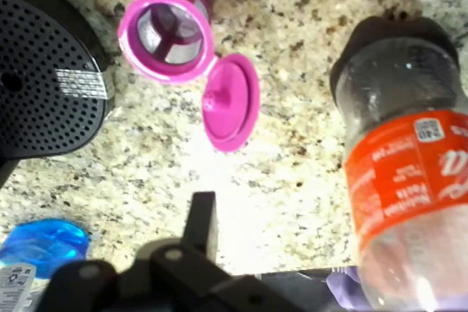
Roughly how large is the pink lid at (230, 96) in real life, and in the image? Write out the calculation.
Physical size ≈ 5.1 cm
Endpoints: (228, 151), (233, 54)
Apparent size = √((233 − 228)² + (151 − 54)²) = 97 px
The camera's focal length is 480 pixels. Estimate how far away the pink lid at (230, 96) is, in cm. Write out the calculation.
Depth = focal length × physical size ÷ apparent size = 480 × 5.1 ÷ 97 = 25.2 cm
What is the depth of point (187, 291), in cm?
10.1
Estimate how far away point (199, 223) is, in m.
0.133
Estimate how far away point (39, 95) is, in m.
0.306
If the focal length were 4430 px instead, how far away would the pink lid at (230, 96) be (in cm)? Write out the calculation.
Depth = focal length × physical size ÷ apparent size = 4430 × 5.1 ÷ 97 = 232.9 cm
